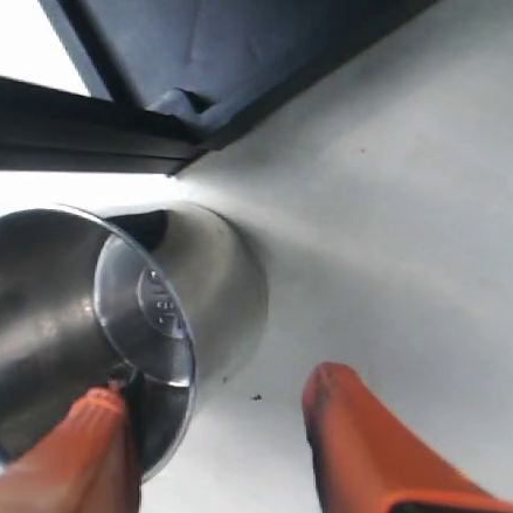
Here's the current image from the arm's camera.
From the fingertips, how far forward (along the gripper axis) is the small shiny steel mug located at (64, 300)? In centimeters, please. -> Approx. 8.7 centimeters.
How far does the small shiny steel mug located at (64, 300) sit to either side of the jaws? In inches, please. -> Left: 2.3 inches.
